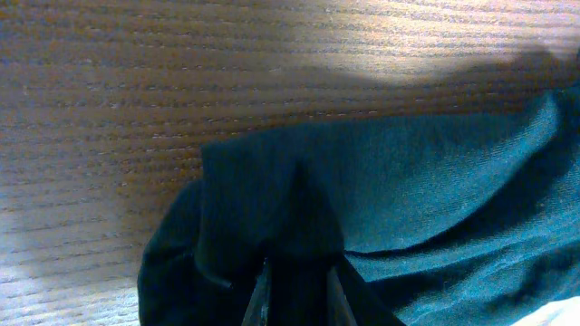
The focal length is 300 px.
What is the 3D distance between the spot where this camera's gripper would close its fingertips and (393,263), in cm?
4.0

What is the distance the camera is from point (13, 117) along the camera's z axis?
0.066m

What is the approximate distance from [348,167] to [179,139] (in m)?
0.051

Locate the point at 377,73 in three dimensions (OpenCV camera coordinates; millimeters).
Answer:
(27, -29, 93)

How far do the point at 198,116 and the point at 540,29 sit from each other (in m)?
0.130

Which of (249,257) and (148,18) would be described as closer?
(148,18)

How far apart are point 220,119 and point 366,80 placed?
0.154 ft

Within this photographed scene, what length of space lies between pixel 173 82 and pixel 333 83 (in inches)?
1.79

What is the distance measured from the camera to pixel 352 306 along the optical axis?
0.061 m

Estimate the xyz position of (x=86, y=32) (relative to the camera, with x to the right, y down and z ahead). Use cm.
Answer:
(-4.6, -3.0, 6.5)

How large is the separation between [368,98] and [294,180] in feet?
0.117

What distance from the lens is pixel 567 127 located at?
112 millimetres

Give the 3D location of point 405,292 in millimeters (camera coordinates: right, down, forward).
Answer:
(45, 51, 116)

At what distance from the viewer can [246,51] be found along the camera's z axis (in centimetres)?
7.8

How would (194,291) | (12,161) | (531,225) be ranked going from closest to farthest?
(12,161), (194,291), (531,225)

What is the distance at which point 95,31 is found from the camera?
2.59 inches

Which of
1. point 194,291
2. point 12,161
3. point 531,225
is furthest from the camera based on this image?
point 531,225

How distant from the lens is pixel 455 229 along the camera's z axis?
0.368 ft

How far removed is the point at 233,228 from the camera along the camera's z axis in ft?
0.287

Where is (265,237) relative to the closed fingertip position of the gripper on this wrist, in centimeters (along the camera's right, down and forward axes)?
(-0.7, -1.1, -0.4)

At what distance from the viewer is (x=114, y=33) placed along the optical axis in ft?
0.220

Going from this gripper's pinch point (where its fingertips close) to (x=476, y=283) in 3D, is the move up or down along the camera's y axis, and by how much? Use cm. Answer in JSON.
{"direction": "down", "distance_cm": 1.8}

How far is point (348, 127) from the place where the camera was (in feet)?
0.299

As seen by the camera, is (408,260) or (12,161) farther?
(408,260)

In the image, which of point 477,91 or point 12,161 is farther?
point 477,91

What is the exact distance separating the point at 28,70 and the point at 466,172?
0.418ft

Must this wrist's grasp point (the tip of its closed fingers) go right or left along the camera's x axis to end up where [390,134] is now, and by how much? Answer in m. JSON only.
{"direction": "right", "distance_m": 0.032}
